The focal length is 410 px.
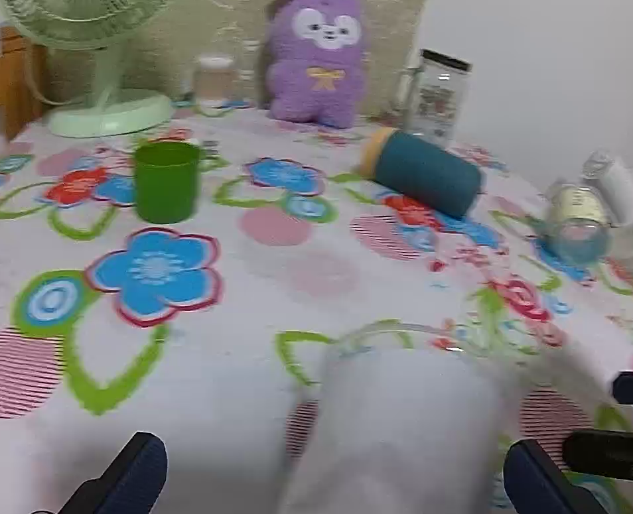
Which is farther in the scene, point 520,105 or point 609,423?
point 520,105

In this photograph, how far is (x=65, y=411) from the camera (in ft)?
0.47

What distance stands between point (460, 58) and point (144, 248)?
2.041 ft

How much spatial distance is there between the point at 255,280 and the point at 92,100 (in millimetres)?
378

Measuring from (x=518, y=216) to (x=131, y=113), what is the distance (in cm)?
46.1

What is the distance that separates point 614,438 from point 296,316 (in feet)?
0.55

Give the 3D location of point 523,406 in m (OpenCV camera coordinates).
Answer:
(0.114, 0.079, 0.193)

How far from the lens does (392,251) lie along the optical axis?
0.30m

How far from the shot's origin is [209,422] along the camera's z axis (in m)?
0.16

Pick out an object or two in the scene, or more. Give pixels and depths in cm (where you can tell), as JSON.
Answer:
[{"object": "green cup", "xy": [167, 180], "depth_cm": 25.9}, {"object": "glass jar", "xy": [438, 92]}, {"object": "yellow label", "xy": [578, 204], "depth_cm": 34.2}, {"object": "purple plush", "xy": [318, 56], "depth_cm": 49.1}, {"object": "white sleeve", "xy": [385, 440]}, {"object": "teal bottle", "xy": [424, 174], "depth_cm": 35.6}]

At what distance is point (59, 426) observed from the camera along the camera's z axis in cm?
13.7

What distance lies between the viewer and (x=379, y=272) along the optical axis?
0.27 m

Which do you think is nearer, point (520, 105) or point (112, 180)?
point (112, 180)

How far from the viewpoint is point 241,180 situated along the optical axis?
35.1 centimetres

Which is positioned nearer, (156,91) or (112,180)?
(112,180)

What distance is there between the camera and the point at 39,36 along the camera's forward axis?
0.30 meters

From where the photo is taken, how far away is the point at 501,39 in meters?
0.61

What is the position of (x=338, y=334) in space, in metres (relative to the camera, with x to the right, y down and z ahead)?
(0.012, 0.041, 0.215)
